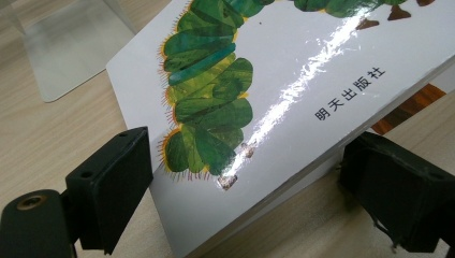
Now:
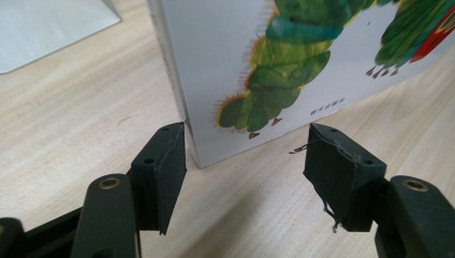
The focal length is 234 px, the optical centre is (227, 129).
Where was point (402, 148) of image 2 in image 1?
out of view
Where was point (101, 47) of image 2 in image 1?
hidden
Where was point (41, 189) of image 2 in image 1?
hidden
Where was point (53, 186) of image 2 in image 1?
hidden
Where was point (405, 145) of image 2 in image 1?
out of view
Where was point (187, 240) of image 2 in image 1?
out of view
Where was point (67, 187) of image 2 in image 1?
hidden
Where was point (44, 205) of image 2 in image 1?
hidden
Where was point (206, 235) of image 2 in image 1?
out of view
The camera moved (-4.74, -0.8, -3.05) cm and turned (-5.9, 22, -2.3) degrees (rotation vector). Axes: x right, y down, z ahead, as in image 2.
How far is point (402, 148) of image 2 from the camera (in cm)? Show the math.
Same point in image 1: out of view, so can't triangulate
Estimated depth ≈ 16.3 cm
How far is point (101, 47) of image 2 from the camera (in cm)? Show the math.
Same point in image 1: hidden, so can't triangulate
Estimated depth ≈ 15.6 cm
